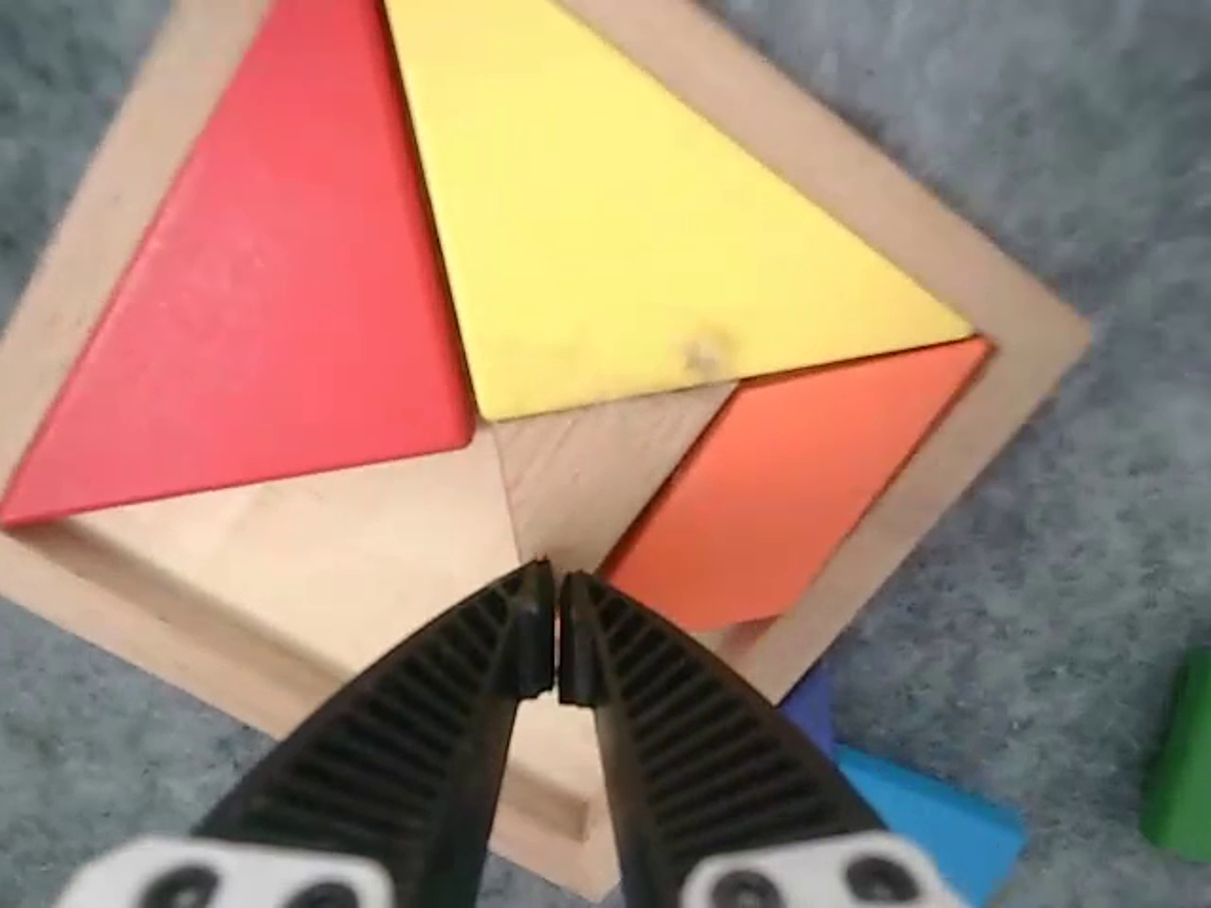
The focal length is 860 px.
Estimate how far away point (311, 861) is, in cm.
7.3
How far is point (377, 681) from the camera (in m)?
0.097
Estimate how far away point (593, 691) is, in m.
0.111
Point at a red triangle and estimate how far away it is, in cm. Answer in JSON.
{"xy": [267, 322], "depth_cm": 11.7}
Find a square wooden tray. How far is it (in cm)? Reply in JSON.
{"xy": [1020, 388], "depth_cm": 12.4}
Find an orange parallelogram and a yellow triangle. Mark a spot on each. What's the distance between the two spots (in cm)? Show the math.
Orange parallelogram: at (795, 483), depth ≈ 12.7 cm
Yellow triangle: at (606, 227), depth ≈ 11.5 cm
Gap in the image plane ≈ 4.5 cm
Depth gap = 12.7 - 11.5 = 1.2 cm
Distance = sqrt(gap in the image plane^2 + depth gap^2) = sqrt(4.5^2 + 1.2^2) = 4.7 cm
